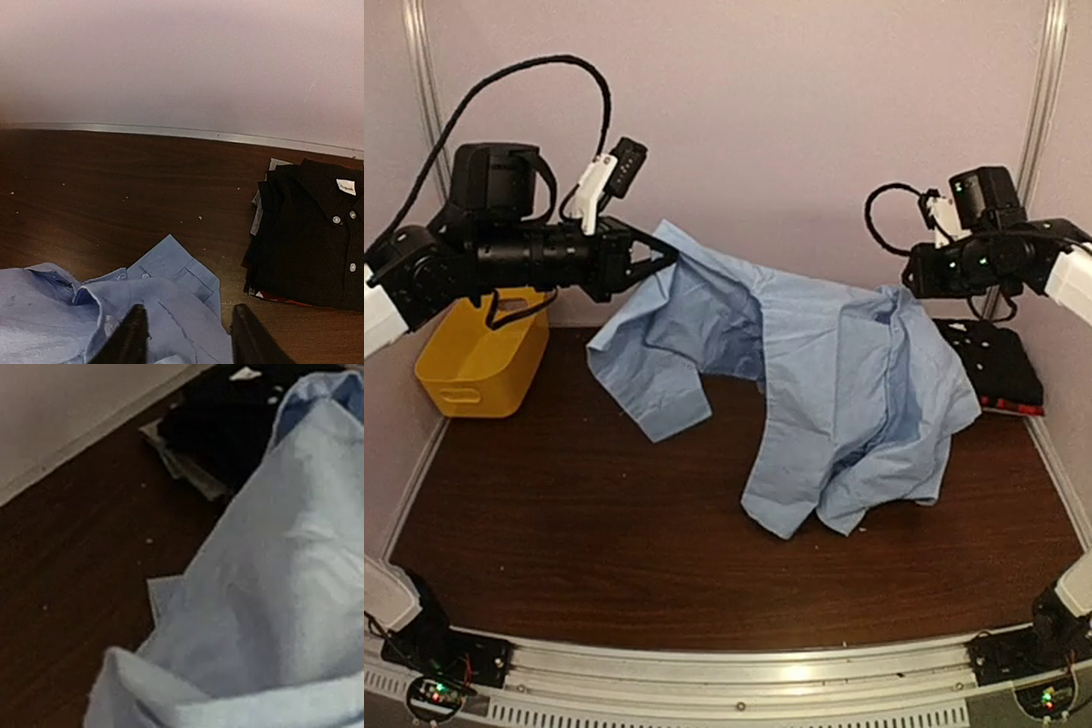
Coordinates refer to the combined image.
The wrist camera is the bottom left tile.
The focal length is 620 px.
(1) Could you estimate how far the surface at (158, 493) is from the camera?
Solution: 71.1 cm
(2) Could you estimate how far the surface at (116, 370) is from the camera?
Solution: 77.9 cm
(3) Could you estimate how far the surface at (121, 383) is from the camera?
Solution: 80.0 cm
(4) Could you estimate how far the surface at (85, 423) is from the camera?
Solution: 78.3 cm
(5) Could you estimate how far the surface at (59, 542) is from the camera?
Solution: 65.7 cm
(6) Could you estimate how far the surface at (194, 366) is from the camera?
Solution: 90.5 cm
